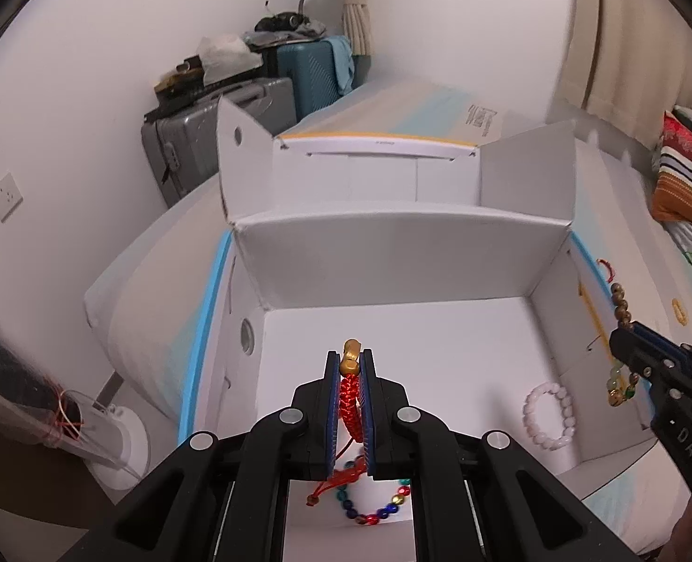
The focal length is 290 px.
How far back from the lens is the open white box at (398, 239), in cm? Digits only.
24.5

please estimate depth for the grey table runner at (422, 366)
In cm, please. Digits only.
Can't see any grey table runner.

